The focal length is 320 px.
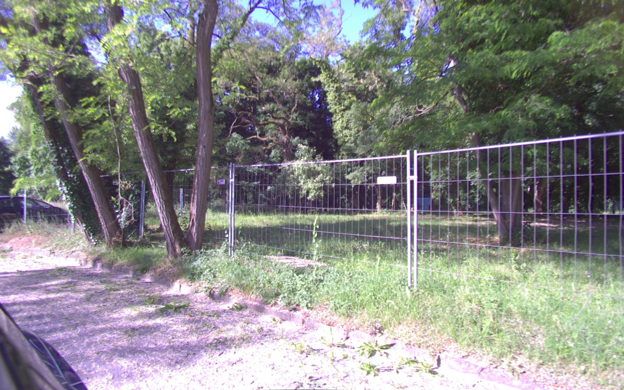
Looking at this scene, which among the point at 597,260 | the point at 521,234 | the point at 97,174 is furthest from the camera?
the point at 521,234

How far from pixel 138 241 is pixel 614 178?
24.5 m

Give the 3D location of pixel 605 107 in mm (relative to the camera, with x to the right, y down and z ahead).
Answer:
(11868, -3327, 12902)

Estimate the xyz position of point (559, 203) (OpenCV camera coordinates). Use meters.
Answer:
(16.88, 0.65, 21.68)

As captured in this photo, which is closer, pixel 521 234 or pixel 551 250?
pixel 551 250

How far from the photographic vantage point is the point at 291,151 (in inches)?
1129

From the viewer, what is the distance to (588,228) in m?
13.2

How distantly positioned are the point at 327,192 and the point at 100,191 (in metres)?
23.3

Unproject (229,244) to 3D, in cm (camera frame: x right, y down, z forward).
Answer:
(-216, 137, 899)

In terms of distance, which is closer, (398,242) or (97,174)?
(97,174)

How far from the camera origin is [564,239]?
379 inches

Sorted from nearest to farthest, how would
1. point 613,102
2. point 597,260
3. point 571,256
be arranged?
point 597,260
point 571,256
point 613,102

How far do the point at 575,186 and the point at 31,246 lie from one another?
27061mm

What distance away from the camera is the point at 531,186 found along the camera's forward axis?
2673 centimetres

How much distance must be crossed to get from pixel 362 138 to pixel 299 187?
5.71 m

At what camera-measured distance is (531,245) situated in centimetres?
804

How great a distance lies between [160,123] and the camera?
6289 millimetres

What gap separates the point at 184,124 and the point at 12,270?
614 cm

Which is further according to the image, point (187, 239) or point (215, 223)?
point (215, 223)

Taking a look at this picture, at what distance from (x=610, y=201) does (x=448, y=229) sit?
1324cm

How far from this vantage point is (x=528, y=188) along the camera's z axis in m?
27.2

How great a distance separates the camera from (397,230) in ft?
40.3

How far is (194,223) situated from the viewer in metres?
6.28
